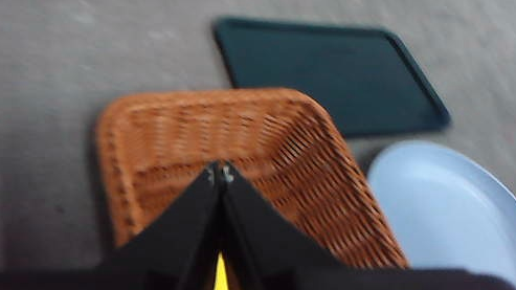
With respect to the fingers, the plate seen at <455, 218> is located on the right.
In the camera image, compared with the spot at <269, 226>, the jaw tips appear higher.
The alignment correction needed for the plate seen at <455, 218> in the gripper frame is 23.2 centimeters to the right and 21.9 centimeters down.
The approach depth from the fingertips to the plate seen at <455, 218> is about 28.0 centimeters.
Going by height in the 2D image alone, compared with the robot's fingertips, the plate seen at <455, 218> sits lower.
